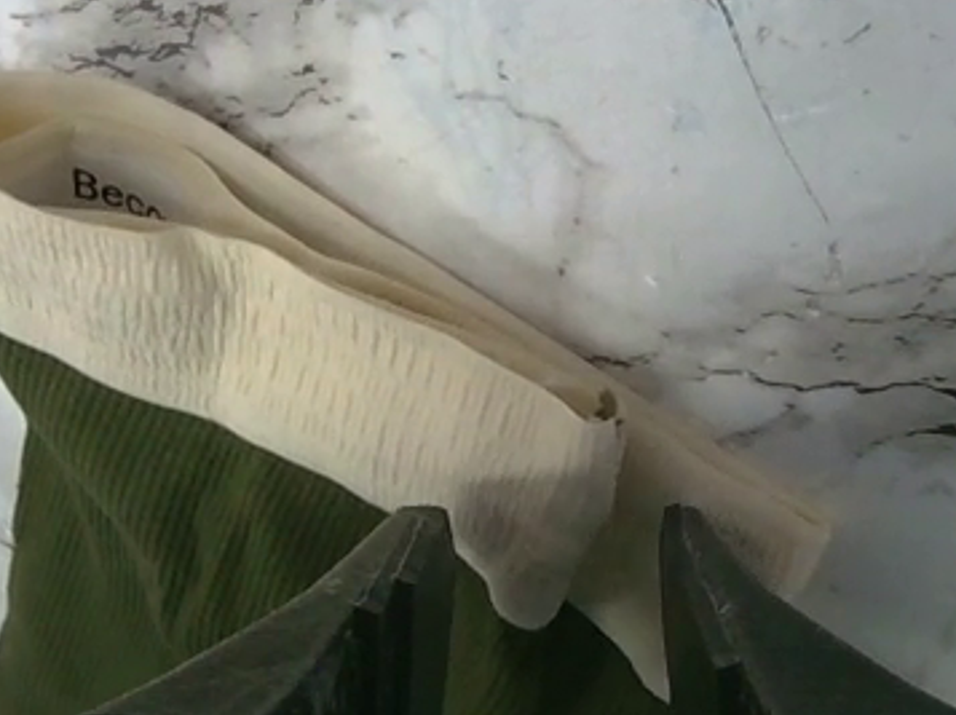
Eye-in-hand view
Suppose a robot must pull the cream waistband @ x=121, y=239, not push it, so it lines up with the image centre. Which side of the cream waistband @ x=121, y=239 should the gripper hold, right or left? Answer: Right.
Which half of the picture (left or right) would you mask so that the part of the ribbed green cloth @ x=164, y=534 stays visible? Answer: Right.
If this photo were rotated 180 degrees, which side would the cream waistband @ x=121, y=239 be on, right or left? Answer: Right.
